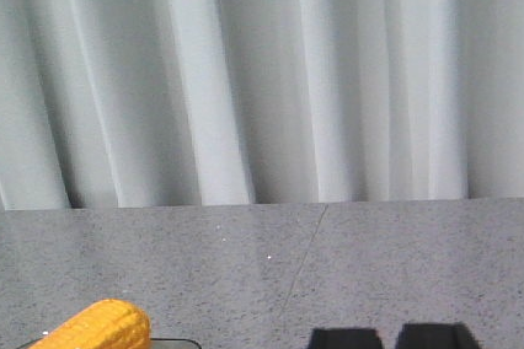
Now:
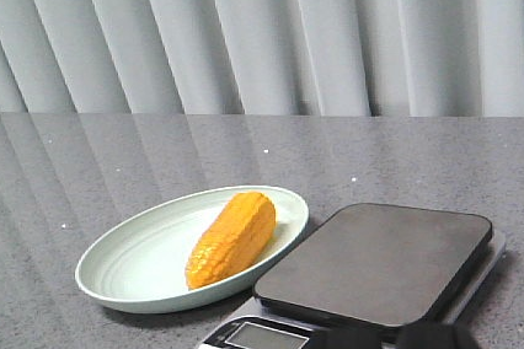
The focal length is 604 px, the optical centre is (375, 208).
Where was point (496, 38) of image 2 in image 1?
[207, 127]
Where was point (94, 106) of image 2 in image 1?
out of view
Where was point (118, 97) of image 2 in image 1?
out of view
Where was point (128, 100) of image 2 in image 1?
out of view
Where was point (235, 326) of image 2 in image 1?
out of view
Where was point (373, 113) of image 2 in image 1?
[73, 205]
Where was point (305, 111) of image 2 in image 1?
out of view
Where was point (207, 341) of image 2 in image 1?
out of view
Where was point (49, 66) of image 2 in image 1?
out of view
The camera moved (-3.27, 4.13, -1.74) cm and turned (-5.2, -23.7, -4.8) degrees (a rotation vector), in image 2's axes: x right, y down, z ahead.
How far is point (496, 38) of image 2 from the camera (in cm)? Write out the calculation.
In image 1: (207, 127)
Lens distortion: small
Without the rotation = (207, 127) rotated by (5.2, 23.7, 4.8) degrees = (470, 69)
Disparity in y = 69 - 38 = 31 px
Pixels from centre = 69 - 208 = -139 px
Depth = (focal length * move down - pixels from centre * move ahead) / disparity = (604 * 4.13 - (-139) * (-1.74)) / 31 = (2494.52 - 241.86) / 31 = 2252.66 / 31 = 72.7 cm
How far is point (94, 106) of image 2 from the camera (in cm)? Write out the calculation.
In image 1: out of view, so can't triangulate
Depth by eye ~ 105.5 cm
